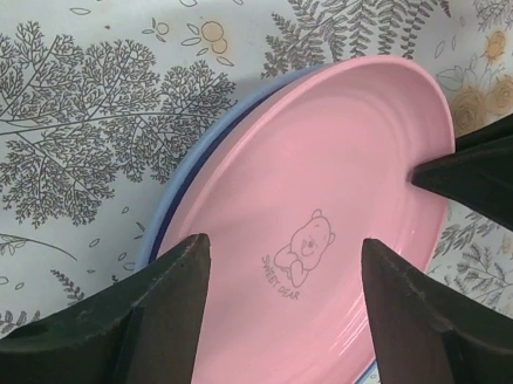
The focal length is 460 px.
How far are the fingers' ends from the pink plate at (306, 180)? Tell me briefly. The pink plate lies roughly 79 mm from the fingertips.
